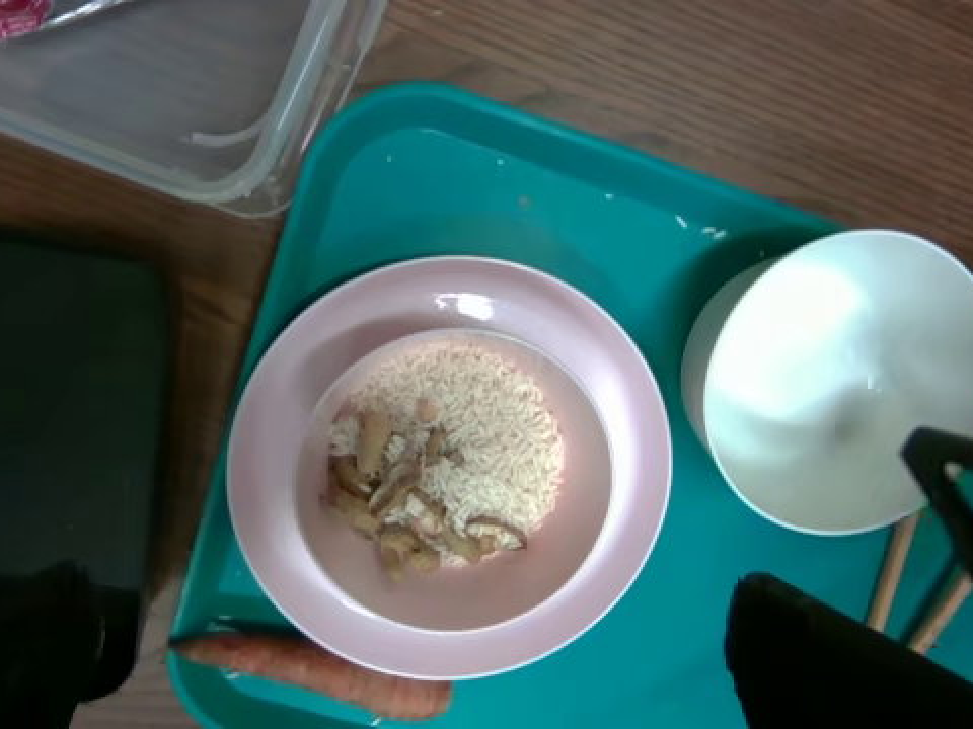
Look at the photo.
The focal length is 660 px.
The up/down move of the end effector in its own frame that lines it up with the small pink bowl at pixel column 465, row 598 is 0.135 m down.
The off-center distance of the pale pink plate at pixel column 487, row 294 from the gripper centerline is 0.029 m to the right.
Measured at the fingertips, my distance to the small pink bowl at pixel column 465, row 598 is 0.191 m.
